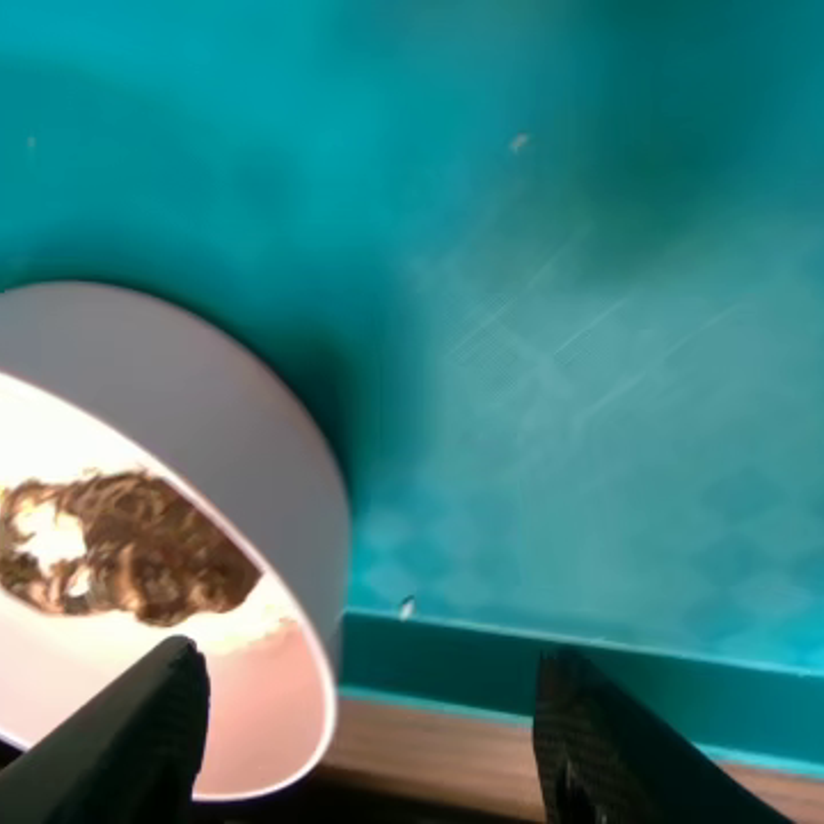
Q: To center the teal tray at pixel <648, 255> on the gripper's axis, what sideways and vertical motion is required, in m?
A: Go 0.04 m to the right and 0.04 m up.
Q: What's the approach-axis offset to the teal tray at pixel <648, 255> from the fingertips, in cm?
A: 4 cm or so.
